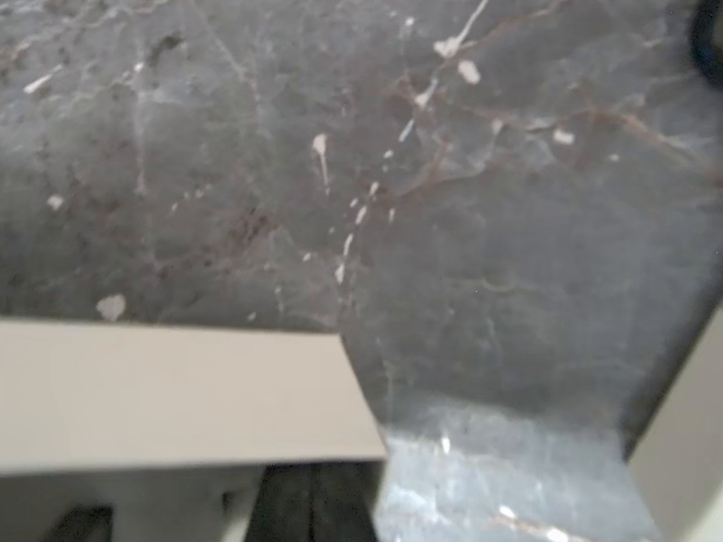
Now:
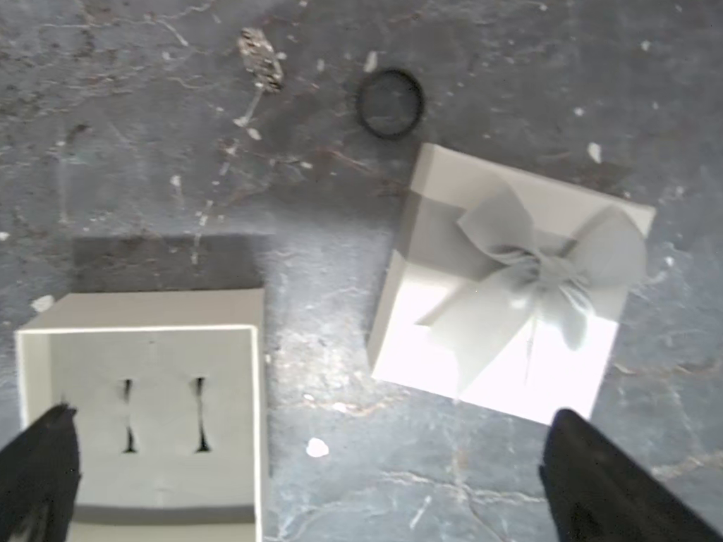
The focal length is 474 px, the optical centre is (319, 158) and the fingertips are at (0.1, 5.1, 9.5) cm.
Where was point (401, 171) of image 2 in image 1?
out of view
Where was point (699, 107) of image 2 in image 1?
out of view
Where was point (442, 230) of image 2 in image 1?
out of view
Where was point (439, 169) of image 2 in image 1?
out of view
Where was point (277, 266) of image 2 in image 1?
[481, 306]
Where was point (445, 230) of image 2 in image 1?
out of view
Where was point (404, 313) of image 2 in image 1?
out of view
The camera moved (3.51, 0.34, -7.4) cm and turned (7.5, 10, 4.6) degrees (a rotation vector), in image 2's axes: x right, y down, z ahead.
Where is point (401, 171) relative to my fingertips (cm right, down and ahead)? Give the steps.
In image 1: out of view, so can't triangulate
Depth ≈ 17.2 cm
Right of the camera = (x − centre x) × depth ÷ focal length = (401 − 319) × 17.2 ÷ 474 = 3.0 cm
Down from the camera = (y − centre y) × depth ÷ focal length = (171 − 158) × 17.2 ÷ 474 = 0.5 cm
From the fingertips = (right, down, depth) − fingertips = (3.0, 0.5, 17.2) − (0.1, 5.1, 9.5) = (2.9, -4.6, 7.7) cm
Between the fingers? no
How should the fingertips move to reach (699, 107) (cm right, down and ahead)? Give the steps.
In image 1: out of view, so can't triangulate
Depth ≈ 17.1 cm
Right of the camera ≈ 13.8 cm
Down from the camera ≈ -1.7 cm
From the fingertips = (right, down, depth) − fingertips = (13.8, -1.7, 17.1) − (0.1, 5.1, 9.5) = (13.7, -6.8, 7.6) cm
Between the fingers? no
